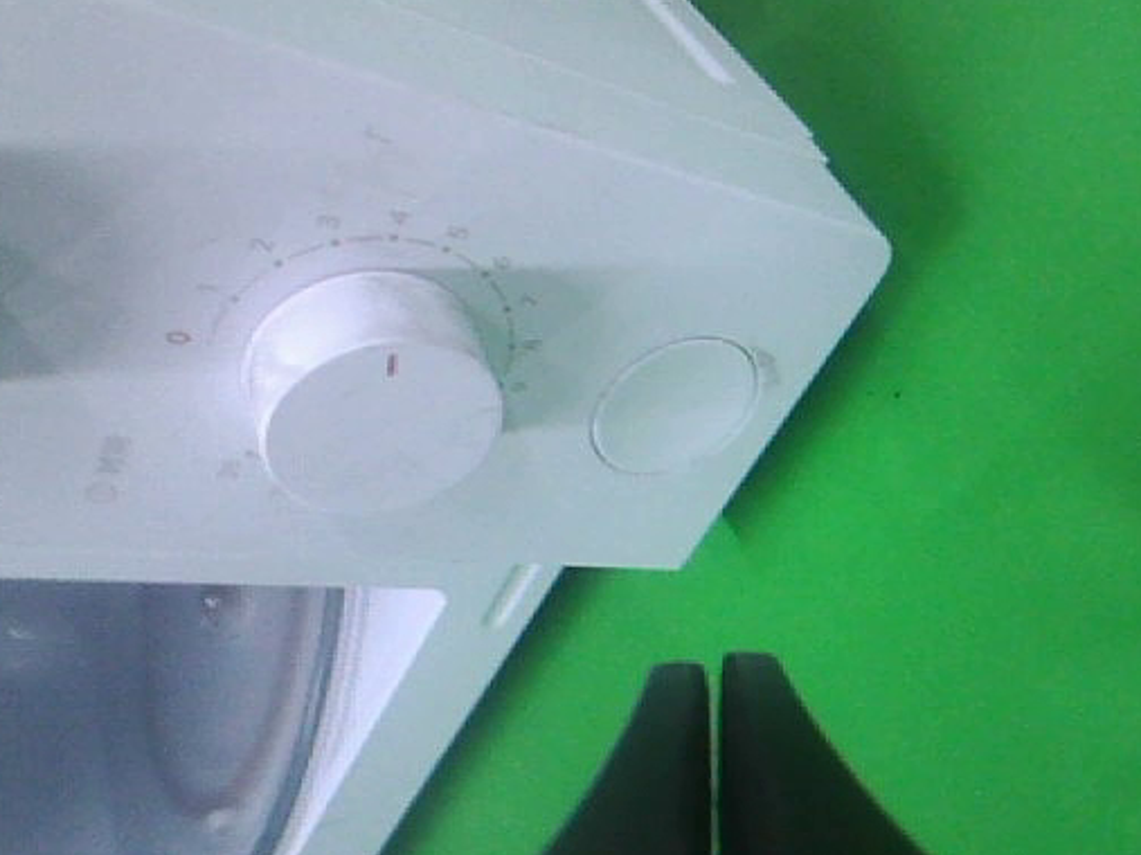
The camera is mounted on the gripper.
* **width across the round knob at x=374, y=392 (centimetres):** 3.4
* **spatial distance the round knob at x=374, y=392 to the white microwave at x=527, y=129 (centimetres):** 4.4
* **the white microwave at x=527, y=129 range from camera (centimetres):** 16.4
